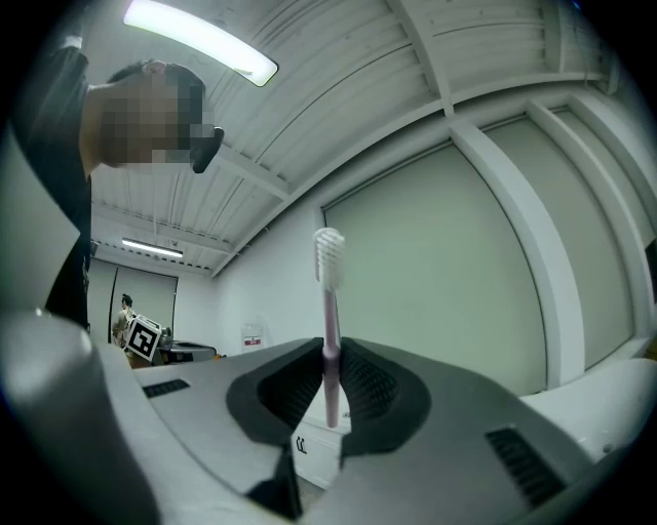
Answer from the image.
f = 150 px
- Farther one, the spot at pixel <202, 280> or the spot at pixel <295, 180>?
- the spot at pixel <202, 280>
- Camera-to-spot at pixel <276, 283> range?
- 1.84 m
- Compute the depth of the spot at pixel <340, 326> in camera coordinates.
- 1.35 m
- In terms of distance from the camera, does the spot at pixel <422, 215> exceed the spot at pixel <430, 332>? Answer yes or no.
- yes
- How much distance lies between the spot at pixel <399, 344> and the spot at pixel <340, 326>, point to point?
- 0.55 m
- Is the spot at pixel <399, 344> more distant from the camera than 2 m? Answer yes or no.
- no
